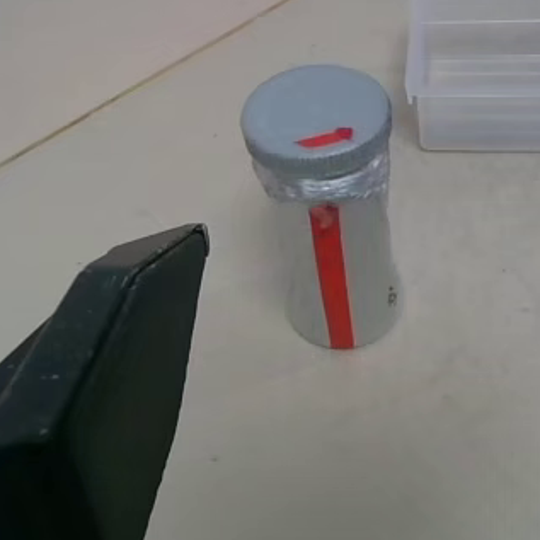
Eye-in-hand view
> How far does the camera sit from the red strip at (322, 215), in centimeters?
I'd say 21.0 centimeters.
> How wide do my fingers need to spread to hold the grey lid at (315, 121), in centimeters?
Maybe 4.6 centimeters.
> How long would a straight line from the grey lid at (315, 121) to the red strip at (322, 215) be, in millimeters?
Roughly 29 millimeters in a straight line.
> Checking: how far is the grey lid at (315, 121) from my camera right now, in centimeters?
It's roughly 20.3 centimeters from the lens.
